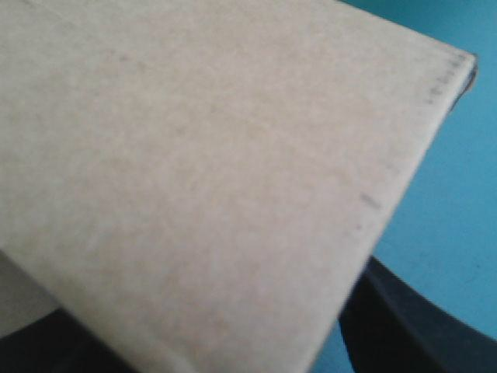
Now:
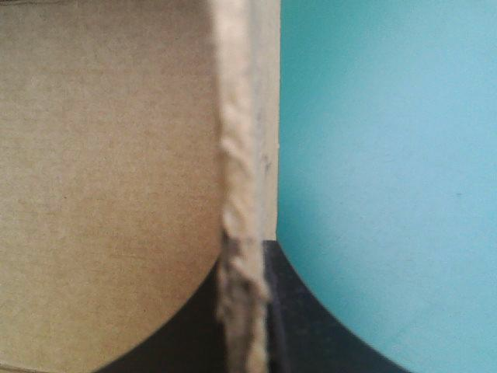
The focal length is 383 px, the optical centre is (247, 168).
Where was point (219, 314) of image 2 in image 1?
on the gripper
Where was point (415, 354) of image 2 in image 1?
out of view
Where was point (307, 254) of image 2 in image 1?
[461, 276]
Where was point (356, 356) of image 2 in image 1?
on the gripper
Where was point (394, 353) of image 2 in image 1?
out of view
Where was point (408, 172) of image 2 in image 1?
out of view
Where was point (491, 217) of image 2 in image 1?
out of view
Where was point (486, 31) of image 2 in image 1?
out of view
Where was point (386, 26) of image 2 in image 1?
out of view
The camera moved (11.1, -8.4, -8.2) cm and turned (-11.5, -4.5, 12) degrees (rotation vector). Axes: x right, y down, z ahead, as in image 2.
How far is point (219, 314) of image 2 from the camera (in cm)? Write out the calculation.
Match in image 1: it moves with the camera, so can't triangulate
Depth ≈ 7.9 cm
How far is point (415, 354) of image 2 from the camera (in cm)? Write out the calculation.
Match in image 1: out of view, so can't triangulate
Depth ≈ 29.3 cm
